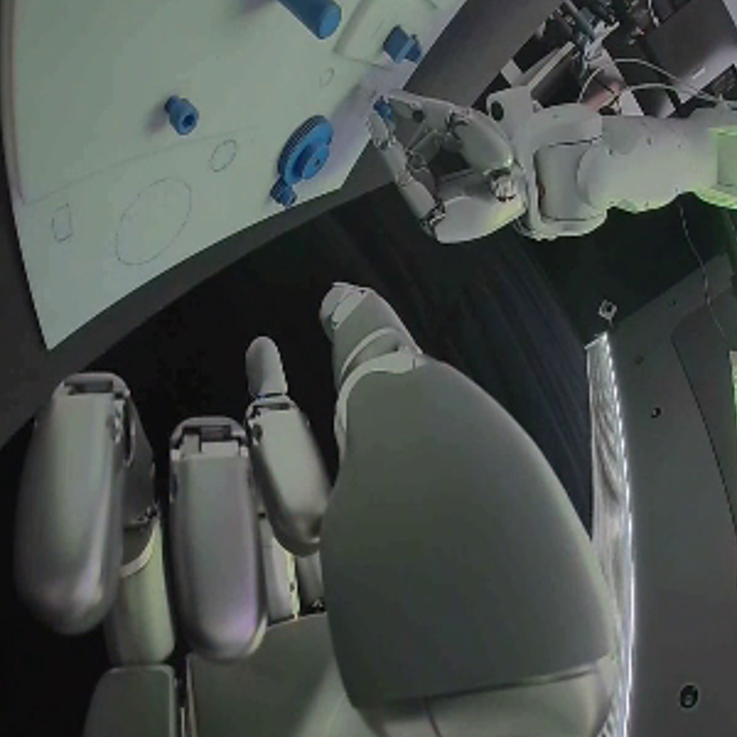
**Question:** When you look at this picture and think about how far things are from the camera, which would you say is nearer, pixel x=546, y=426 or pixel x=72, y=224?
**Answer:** pixel x=72, y=224

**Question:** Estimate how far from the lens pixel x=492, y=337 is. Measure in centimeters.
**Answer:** about 153.4 cm

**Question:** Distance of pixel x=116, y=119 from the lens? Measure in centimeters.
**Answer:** about 11.8 cm

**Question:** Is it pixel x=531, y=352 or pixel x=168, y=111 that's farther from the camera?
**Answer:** pixel x=531, y=352

